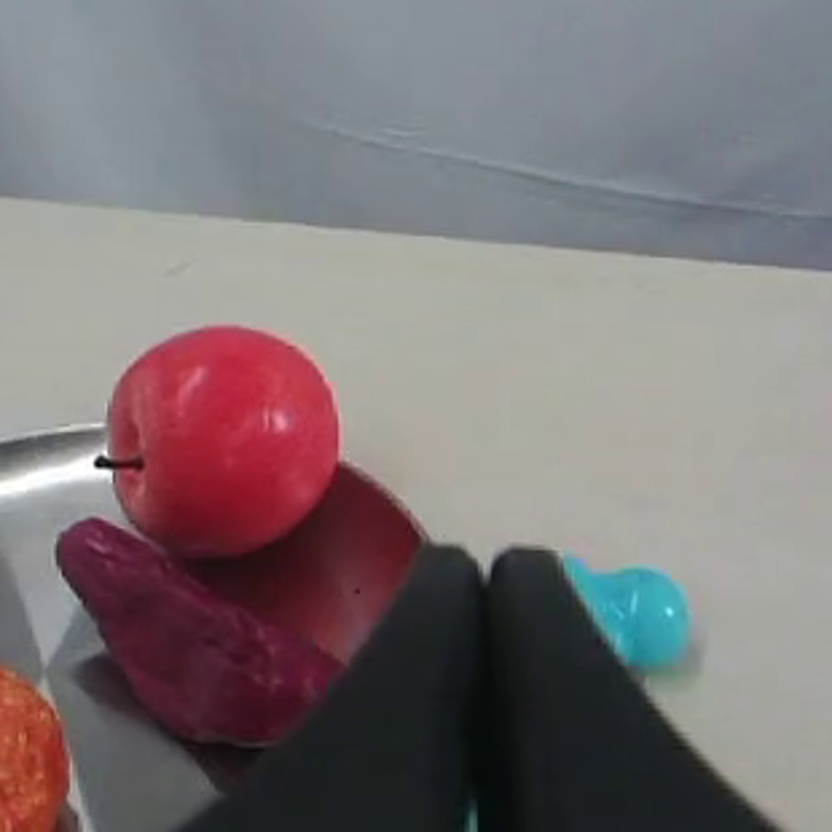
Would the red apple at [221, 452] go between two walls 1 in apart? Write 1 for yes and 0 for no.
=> 0
